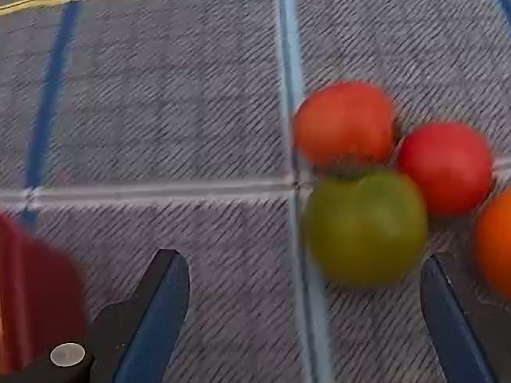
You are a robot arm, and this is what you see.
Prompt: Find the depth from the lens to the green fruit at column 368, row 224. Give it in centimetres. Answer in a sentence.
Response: It's about 12.9 centimeters away.

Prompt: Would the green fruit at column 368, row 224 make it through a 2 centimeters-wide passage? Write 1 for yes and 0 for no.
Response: 0

